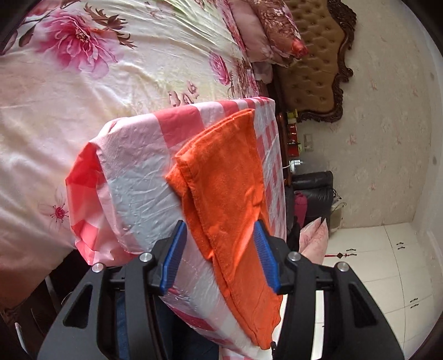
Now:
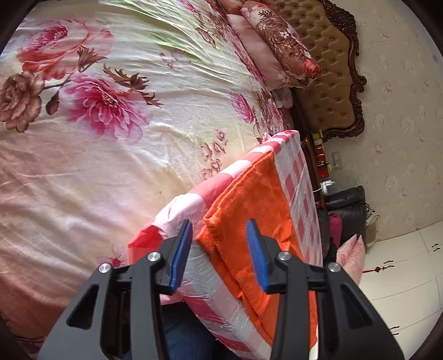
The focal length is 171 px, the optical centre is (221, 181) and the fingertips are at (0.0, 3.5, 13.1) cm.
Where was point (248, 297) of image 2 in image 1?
[219, 260]
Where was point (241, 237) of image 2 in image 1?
[213, 186]
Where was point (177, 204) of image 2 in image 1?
[124, 120]
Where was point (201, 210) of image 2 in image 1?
[154, 131]
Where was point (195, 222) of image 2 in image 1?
[143, 143]
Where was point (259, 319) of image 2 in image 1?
[228, 288]
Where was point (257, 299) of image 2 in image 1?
[228, 264]
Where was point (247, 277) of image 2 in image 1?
[219, 235]
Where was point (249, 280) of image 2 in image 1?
[222, 240]
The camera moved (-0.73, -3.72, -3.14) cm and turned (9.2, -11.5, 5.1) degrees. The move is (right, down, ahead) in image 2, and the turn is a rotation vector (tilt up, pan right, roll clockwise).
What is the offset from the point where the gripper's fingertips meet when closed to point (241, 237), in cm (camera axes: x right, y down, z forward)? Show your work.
In image 1: (213, 186)
Lens distortion: too large to triangulate
Depth by eye ~ 17.4 cm
Right of the camera ~ 2.1 cm
Down from the camera ~ 6.0 cm
From the fingertips = (right, down, depth) - fingertips = (2.1, 6.0, 17.4) - (0.0, 3.5, 13.1) = (2.1, 2.5, 4.3) cm
Between the fingers? no
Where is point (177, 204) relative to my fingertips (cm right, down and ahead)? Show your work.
In image 1: (124, 120)
Lens distortion: too large to triangulate
Depth by eye ~ 13.6 cm
Right of the camera ~ -3.7 cm
Down from the camera ~ 1.9 cm
From the fingertips = (right, down, depth) - fingertips = (-3.7, 1.9, 13.6) - (0.0, 3.5, 13.1) = (-3.7, -1.6, 0.5) cm
Between the fingers? maybe
